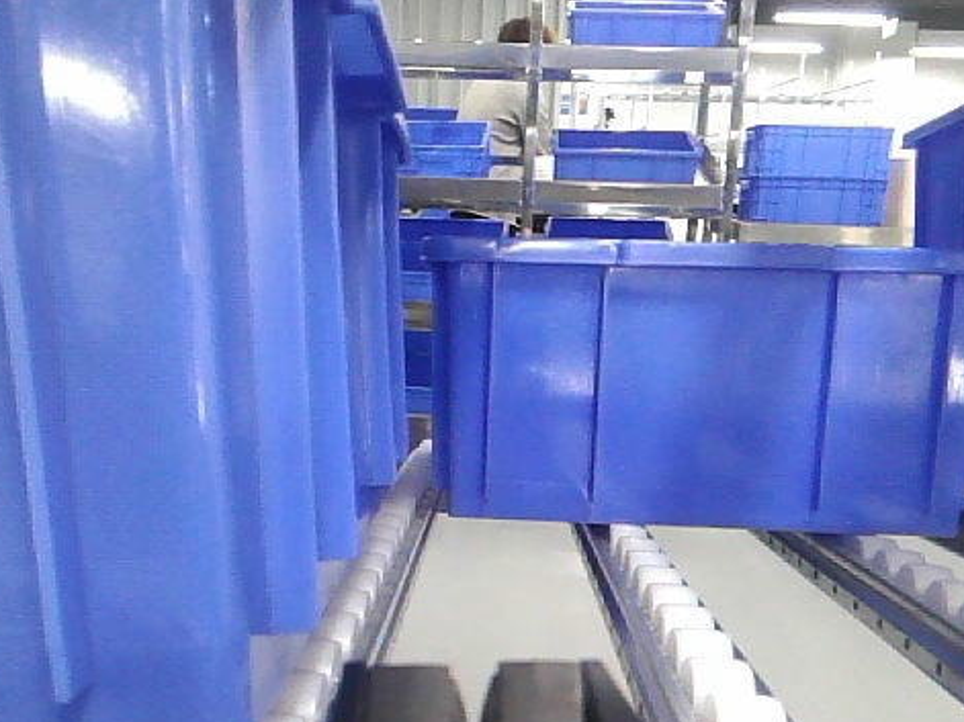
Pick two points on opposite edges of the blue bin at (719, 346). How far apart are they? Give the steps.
True span: about 16.8 cm
Endpoints: (714, 525), (723, 247)
Apparent span = sqrt((723 - 714)^2 + (525 - 247)^2) = 278 px
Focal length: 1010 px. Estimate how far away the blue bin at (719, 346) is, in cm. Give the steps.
Distance = focal length * true span / apparent span = 1010 * 16.8 / 278 = 61.0 cm
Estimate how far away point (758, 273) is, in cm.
58.5
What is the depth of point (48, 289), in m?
0.202
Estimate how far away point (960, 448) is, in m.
0.612
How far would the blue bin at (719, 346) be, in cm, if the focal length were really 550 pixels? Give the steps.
Distance = focal length * true span / apparent span = 550 * 16.8 / 278 = 33.2 cm
